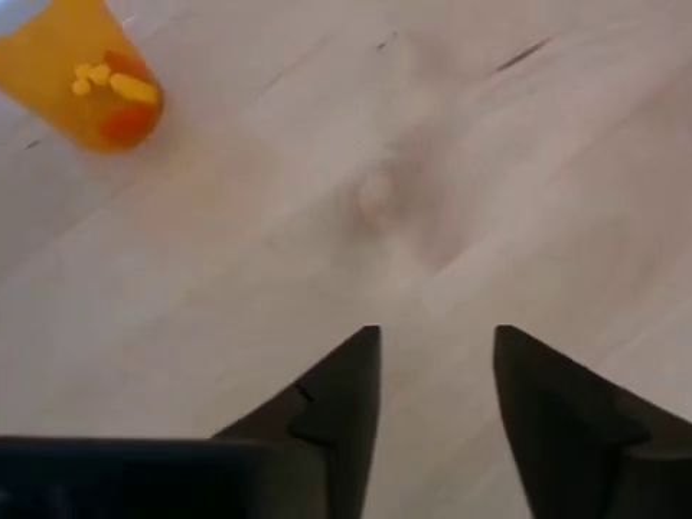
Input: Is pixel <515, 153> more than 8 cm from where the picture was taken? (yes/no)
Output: Yes.
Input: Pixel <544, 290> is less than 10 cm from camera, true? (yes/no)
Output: No.
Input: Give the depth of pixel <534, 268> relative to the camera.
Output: 17.4 cm.
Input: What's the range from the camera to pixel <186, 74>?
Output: 19.3 cm.
